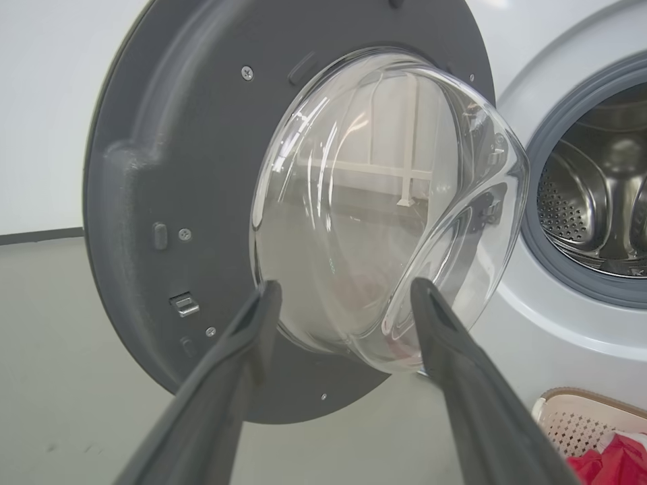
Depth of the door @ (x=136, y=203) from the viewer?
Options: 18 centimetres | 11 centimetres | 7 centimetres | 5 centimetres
18 centimetres
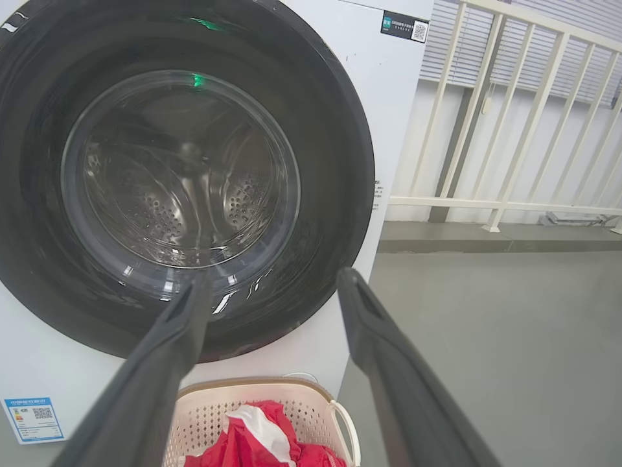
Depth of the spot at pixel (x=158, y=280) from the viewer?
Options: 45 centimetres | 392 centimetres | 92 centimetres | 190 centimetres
45 centimetres
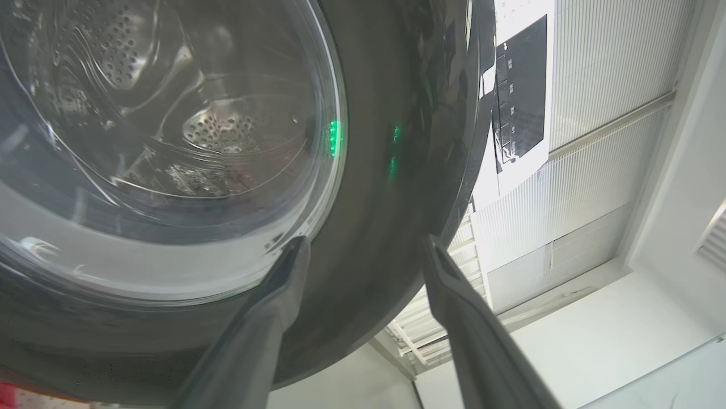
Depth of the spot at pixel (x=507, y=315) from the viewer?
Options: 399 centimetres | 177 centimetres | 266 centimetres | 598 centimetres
266 centimetres
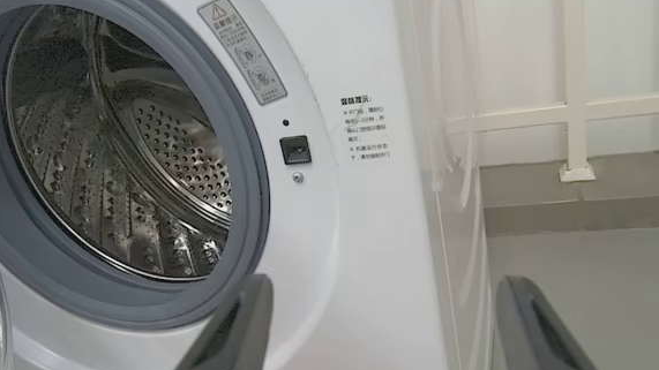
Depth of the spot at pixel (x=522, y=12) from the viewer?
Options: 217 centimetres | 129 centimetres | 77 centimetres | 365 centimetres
129 centimetres
